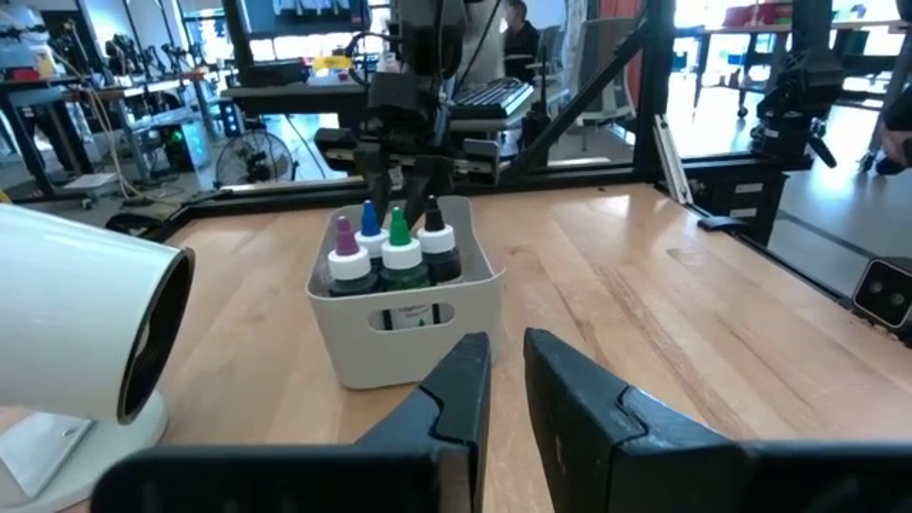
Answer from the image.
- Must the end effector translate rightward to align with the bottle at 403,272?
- Nope
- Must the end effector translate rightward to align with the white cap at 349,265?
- Nope
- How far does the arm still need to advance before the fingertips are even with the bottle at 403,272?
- The bottle at 403,272 is 7.9in ahead.
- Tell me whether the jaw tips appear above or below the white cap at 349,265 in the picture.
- In the picture, the jaw tips are below the white cap at 349,265.
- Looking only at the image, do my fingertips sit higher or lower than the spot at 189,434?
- In the image, the fingertips appear higher than the spot at 189,434.
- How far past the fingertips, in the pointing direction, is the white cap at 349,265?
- Roughly 7.6in.
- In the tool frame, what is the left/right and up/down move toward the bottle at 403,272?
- To line the gripper up with the bottle at 403,272 in its own frame, it should move 1.9in to the left and 2.4in down.
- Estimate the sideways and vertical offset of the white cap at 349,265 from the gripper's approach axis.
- The gripper should go 3.3in to the left and 2.0in down.
